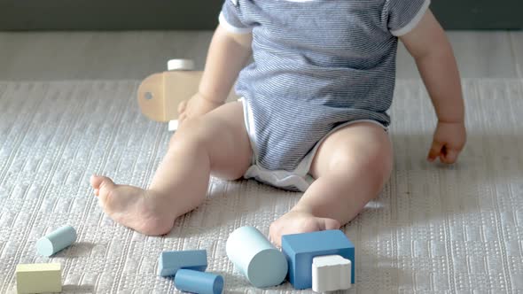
Depth-wise, of the blue toy block seen at column 312, row 250 and the wooden toy seen at column 169, row 90, the nearer is the blue toy block.
The z-distance from the camera to the light blue cylinder block seen at column 256, row 257 is 5.2 feet.
The distance from the blue toy block seen at column 312, row 250 to the wooden toy seen at column 169, row 90 is 1.8 feet.
The point at column 442, row 70 lies at roughly 6.2 feet from the camera.
